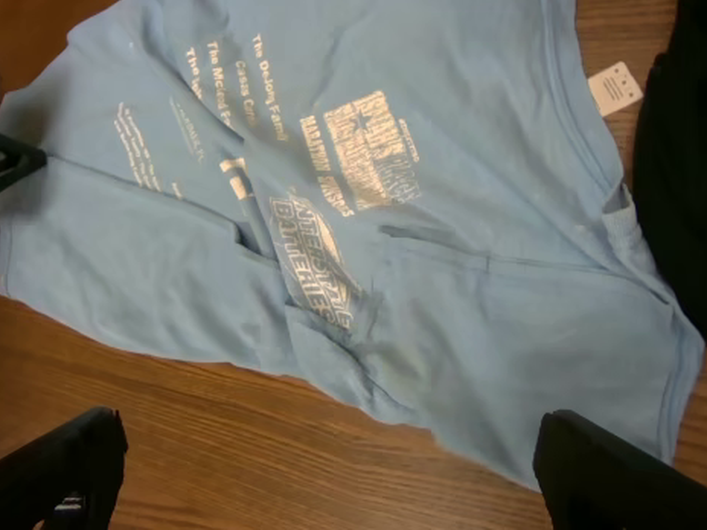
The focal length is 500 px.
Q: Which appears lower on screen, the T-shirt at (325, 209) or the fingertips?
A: The fingertips.
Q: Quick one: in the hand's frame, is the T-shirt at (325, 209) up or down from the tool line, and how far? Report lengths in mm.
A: Down by 54 millimetres.
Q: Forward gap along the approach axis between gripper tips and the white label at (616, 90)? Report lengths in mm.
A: 241 millimetres.
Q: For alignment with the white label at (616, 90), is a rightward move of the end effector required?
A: Yes.
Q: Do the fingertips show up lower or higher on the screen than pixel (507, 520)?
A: Higher.
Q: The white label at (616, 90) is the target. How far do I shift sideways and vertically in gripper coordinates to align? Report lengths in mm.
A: Right by 172 millimetres, then up by 38 millimetres.
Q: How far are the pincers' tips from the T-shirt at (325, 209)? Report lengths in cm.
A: 29 centimetres.
